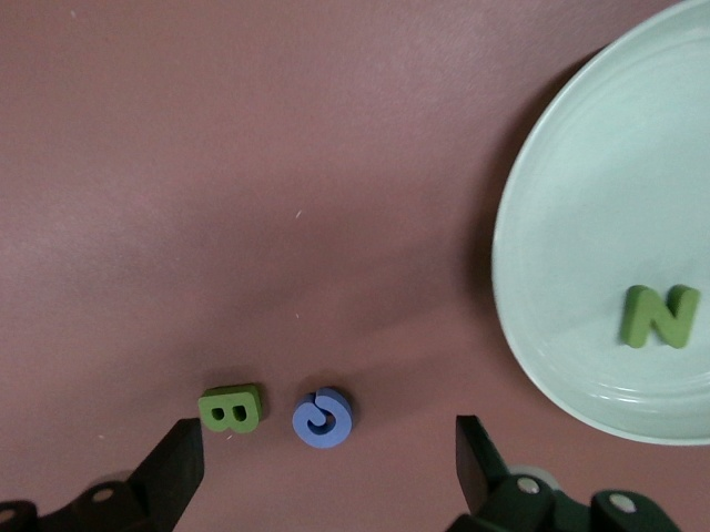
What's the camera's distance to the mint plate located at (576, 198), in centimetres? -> The mint plate located at (576, 198) sits about 19.8 cm away.
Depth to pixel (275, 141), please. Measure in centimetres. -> 19.8 cm from the camera.
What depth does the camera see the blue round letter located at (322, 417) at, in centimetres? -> Roughly 22.8 cm from the viewpoint.
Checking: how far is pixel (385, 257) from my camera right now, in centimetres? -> About 21.2 cm from the camera.
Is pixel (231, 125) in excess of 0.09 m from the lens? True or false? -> true
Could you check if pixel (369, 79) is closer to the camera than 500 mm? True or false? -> true
